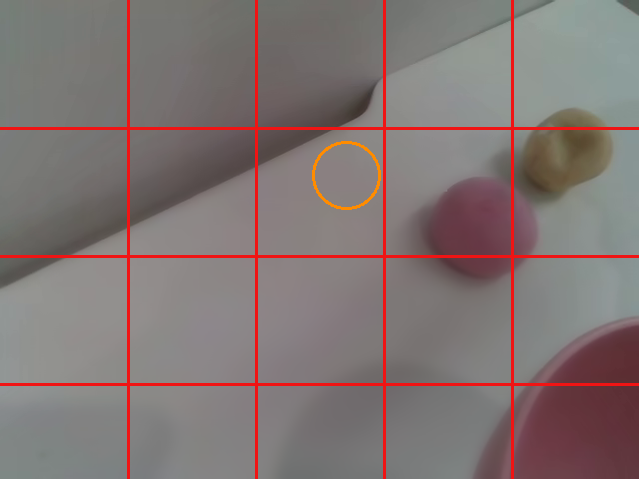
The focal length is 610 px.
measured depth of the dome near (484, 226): 0.362m
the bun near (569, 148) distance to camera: 0.430m
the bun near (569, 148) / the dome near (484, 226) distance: 0.118m
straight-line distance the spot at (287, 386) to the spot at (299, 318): 0.041m
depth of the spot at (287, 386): 0.309m
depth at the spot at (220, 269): 0.345m
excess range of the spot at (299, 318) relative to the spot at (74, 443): 0.065m
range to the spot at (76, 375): 0.289m
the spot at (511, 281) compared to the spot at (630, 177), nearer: The spot at (511, 281)
